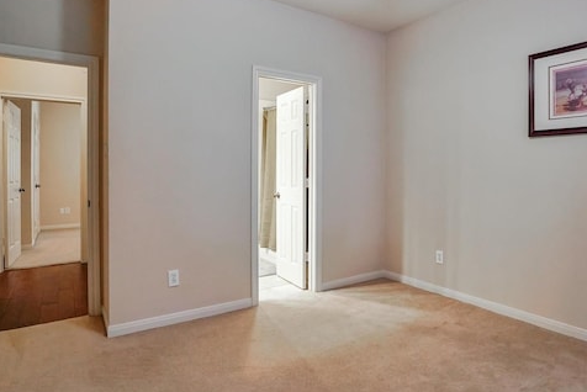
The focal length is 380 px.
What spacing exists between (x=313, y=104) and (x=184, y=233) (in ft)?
5.48

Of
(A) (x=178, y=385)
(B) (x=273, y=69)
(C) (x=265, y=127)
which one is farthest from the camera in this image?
(C) (x=265, y=127)

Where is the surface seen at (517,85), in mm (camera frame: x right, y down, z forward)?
(1784, -880, 2880)

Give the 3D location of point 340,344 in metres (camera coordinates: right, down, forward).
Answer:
(0.33, 1.00, 2.60)

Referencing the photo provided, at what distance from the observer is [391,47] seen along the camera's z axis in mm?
3942

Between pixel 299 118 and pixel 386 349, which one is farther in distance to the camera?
pixel 299 118

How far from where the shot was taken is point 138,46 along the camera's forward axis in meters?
2.75

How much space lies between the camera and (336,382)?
214 centimetres

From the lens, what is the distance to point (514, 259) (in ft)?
9.74

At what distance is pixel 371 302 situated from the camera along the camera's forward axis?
11.1 ft

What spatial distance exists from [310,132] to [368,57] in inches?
42.8

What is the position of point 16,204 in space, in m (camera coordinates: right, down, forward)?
(-3.66, 0.09, 5.20)

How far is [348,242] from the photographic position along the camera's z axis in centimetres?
389

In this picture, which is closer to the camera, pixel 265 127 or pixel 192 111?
pixel 192 111

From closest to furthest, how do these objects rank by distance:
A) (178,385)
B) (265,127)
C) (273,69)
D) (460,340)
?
(178,385), (460,340), (273,69), (265,127)

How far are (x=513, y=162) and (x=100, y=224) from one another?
337cm

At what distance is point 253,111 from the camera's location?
10.5ft

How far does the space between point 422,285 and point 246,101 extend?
244 cm

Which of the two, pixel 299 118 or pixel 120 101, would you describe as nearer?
pixel 120 101

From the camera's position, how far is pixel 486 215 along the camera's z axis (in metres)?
3.16

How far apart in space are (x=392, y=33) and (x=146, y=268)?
3290mm

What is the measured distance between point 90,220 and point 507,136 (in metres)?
3.45

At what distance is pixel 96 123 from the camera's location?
308 centimetres
